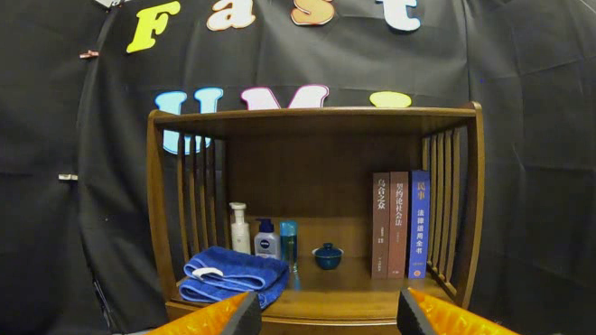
What is the distance between the camera and the folded blue towel @ x=231, y=274, in cm? Return JSON. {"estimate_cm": 51.8}
What is the distance between the camera and the small blue lidded pot @ x=328, y=255, in cm? Return JSON. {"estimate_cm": 67.2}
What is the distance between the camera and the wooden countertop @ x=341, y=302, in cm? Return JSON. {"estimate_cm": 49.8}
